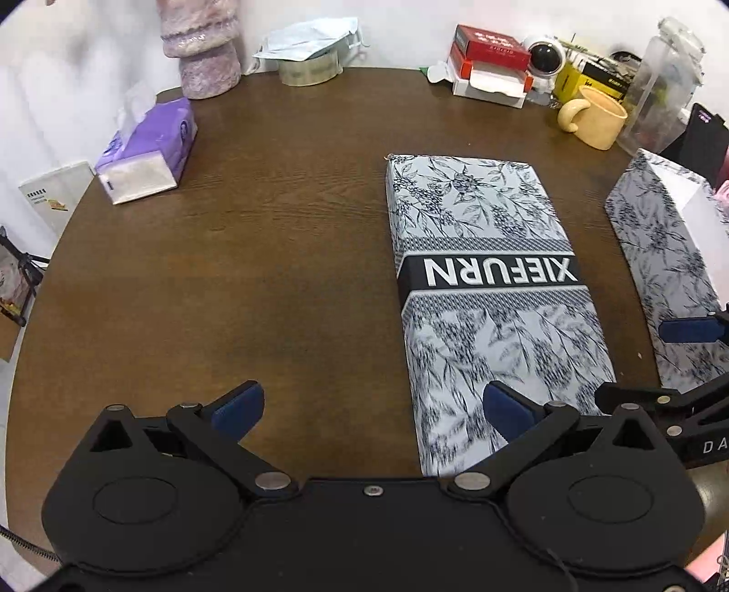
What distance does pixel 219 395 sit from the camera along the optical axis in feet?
0.718

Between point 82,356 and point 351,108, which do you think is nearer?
point 82,356

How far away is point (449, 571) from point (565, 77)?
691 millimetres

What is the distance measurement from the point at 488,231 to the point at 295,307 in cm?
16.3

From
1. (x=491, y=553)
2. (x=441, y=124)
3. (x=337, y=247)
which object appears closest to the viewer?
(x=491, y=553)

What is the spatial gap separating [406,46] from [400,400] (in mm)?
542

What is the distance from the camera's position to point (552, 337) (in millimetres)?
212

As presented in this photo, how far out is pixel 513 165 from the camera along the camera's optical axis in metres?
0.300

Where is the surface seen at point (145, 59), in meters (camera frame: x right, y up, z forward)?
(-0.361, 0.391, 0.341)

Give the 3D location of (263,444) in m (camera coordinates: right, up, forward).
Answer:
(-0.072, -0.094, 0.206)

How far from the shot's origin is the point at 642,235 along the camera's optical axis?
0.889ft

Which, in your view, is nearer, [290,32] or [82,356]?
[82,356]

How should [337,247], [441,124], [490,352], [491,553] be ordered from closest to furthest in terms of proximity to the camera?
[491,553] → [490,352] → [337,247] → [441,124]

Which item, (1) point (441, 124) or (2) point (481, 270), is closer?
(2) point (481, 270)

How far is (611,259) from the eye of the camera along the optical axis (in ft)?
0.987

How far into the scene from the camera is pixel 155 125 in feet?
0.938

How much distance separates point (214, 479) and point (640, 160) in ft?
1.396

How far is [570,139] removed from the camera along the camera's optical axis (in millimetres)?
408

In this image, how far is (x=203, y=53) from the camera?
35.0 centimetres

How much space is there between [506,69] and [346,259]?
40.4 cm

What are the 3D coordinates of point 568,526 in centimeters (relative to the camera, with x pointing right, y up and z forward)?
(3.4, -3.9, 4.2)

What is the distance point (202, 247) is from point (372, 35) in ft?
1.439

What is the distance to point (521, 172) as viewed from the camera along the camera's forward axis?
11.61 inches
